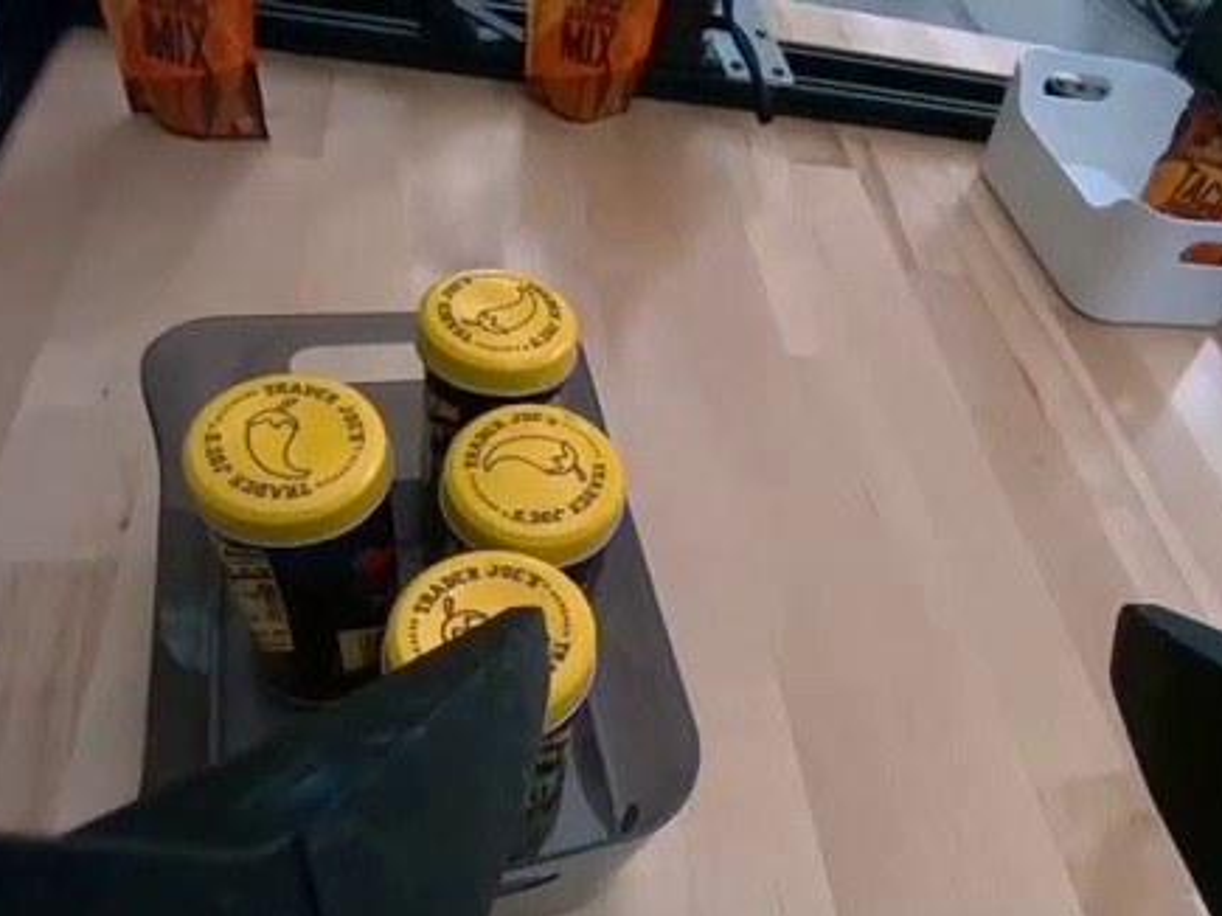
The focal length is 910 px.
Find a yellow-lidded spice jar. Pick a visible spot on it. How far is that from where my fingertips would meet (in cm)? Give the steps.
Where the fingertips would meet: at (828, 658), depth ≈ 10.9 cm
Yellow-lidded spice jar: at (535, 476), depth ≈ 24.9 cm
Forward = object depth - fingertip depth = 24.9 - 10.9 = 14.0 cm
Right of the fingertips ≈ -6.7 cm
Down from the fingertips ≈ -2.6 cm
Total distance = √(forward² + right² + down²) = √(14.0² + (-6.7)² + (-2.6)²) = 15.7 cm
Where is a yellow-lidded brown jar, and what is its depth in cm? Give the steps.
Position in the image: (285, 445)
Edge pixels: (223, 566), (385, 502)
Span in the image = √((385 - 223)² + (566 - 502)²) = 174 px
Actual span ≈ 4.7 cm
Distance from the camera = focal length · actual span / span in the image = 910 · 4.7 / 174 = 24.6 cm
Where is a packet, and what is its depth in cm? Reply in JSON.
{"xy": [186, 51], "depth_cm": 45.2}
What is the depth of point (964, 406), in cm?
49.1
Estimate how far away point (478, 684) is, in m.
0.084
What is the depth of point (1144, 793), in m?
0.365
